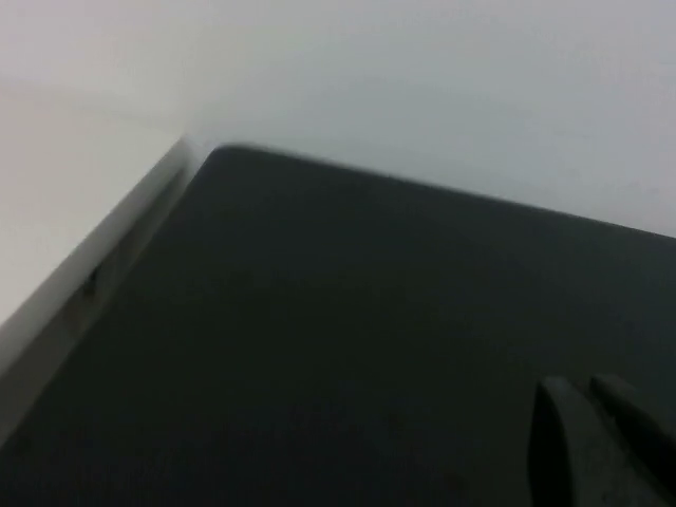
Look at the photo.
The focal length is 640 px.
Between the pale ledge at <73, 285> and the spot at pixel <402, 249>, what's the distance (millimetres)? 238 mm
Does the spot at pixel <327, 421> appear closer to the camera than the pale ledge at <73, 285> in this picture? yes
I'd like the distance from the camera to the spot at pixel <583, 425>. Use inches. 3.6 in
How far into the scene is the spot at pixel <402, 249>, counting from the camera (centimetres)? 49.7 cm
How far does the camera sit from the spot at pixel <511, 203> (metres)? 0.602 m
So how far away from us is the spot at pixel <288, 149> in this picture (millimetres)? 611 mm
